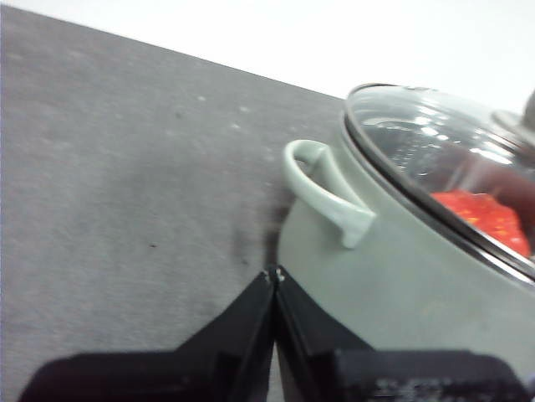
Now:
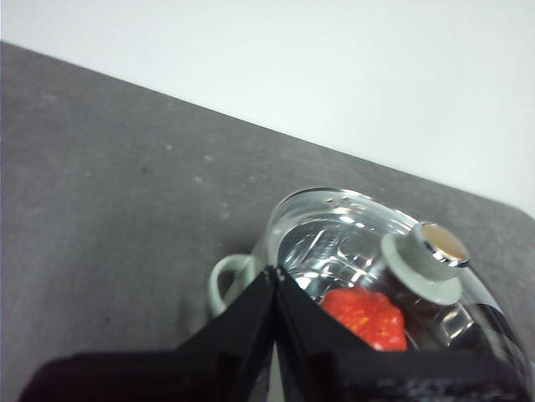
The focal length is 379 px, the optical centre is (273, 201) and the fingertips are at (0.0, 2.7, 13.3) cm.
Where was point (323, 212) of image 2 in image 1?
[398, 119]
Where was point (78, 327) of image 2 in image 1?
[119, 252]
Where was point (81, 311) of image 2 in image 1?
[122, 236]
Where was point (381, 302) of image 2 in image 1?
[489, 202]
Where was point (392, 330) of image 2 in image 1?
[510, 229]
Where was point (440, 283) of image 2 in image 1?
out of view
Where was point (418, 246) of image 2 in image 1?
out of view
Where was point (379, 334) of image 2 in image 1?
[495, 233]
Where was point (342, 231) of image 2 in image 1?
[420, 145]
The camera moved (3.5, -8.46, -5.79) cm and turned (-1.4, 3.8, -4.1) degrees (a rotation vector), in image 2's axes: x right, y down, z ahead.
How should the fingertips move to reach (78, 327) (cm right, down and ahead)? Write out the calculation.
Match in image 1: (119, 252)
Lens distortion: small
With the camera's turn undone = (119, 252) rotated by (1.4, -3.8, 4.1) degrees = (86, 232)
Shift in y = 232 - 327 = -95 px
Pixels from centre = 232 - 201 = 31 px
Depth = (focal length * move down - pixels from centre * move ahead) / shift = (379 * (-8.46) - 31 * (-5.79)) / (-95) = (-3206.34 - (-179.49)) / (-95) = -3026.85 / (-95) = 31.9 cm
Right of the camera = (x - centre x) * depth / focal length = (78 - 273) * 31.9 / 379 = -16.4 cm
Down from the camera = (y - centre y) * depth / focal length = (327 - 201) * 31.9 / 379 = 10.6 cm
From the fingertips = (right, down, depth) - fingertips = (-16.4, 10.6, 31.9) - (0.0, 2.7, 13.3) = (-16.4, 7.9, 18.6) cm
Is that point where the fingertips would close? no
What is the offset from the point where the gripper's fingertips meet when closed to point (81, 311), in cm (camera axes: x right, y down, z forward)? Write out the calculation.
Match in image 1: (122, 236)
Lens distortion: small
With the camera's turn undone = (122, 236) rotated by (1.4, -3.8, 4.1) degrees = (90, 215)
Shift in y = 215 - 311 = -96 px
Pixels from centre = 215 - 201 = 14 px
Depth = (focal length * move down - pixels from centre * move ahead) / shift = (379 * (-8.46) - 14 * (-5.79)) / (-96) = (-3206.34 - (-81.06)) / (-96) = -3125.28 / (-96) = 32.6 cm
Right of the camera = (x - centre x) * depth / focal length = (81 - 273) * 32.6 / 379 = -16.5 cm
Down from the camera = (y - centre y) * depth / focal length = (311 - 201) * 32.6 / 379 = 9.5 cm
From the fingertips = (right, down, depth) - fingertips = (-16.5, 9.5, 32.6) - (0.0, 2.7, 13.3) = (-16.5, 6.8, 19.3) cm
Is that point where the fingertips would close? no
